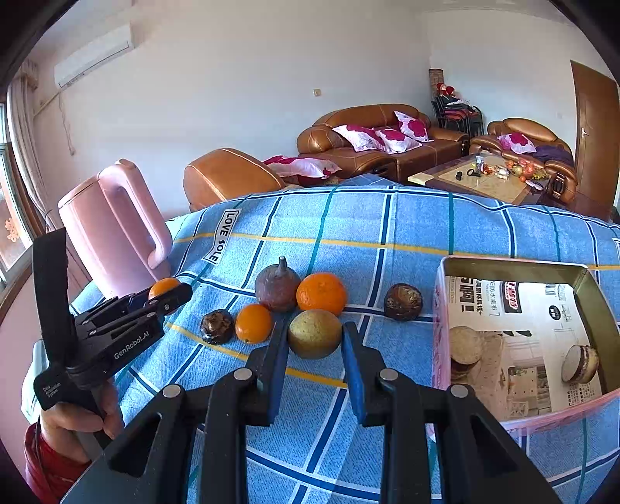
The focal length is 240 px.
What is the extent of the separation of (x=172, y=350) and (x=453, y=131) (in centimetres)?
368.6

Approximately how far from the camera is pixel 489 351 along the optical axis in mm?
153

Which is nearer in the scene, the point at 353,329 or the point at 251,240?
the point at 353,329

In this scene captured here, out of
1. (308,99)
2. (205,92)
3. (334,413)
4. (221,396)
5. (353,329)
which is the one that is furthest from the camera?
(308,99)

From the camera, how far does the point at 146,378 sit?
19.1cm

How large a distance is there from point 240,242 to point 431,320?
25.9 cm

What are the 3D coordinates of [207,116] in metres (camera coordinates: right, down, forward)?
(-0.954, -1.362, 1.684)

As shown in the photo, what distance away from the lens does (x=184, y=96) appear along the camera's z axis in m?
1.47

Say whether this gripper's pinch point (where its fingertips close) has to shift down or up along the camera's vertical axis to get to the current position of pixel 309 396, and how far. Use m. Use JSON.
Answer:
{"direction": "down", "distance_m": 0.065}

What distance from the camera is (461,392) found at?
6.3cm

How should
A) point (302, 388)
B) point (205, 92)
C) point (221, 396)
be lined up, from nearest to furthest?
1. point (221, 396)
2. point (302, 388)
3. point (205, 92)

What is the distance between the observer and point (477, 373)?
5.65 inches

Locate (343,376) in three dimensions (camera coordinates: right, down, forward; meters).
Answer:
(0.025, 0.087, 0.174)

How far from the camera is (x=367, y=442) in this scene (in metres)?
0.13

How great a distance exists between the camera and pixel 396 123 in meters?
2.38

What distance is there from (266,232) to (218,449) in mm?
293

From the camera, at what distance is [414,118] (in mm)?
2481

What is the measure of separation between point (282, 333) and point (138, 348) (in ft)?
0.34

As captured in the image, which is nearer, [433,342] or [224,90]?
[433,342]

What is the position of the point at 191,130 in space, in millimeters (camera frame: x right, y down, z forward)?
(-1084, -1218, 1680)

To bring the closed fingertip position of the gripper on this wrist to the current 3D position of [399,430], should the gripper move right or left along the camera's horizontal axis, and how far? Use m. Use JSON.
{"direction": "right", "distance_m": 0.023}

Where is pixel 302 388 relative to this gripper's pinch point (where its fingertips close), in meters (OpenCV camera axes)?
(-0.009, 0.061, 0.044)

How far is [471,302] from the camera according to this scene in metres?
0.19

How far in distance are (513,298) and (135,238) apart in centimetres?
48.3

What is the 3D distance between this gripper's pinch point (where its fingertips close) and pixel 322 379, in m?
0.07

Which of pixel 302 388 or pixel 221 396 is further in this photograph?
pixel 302 388

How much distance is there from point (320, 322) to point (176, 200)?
2.29 meters
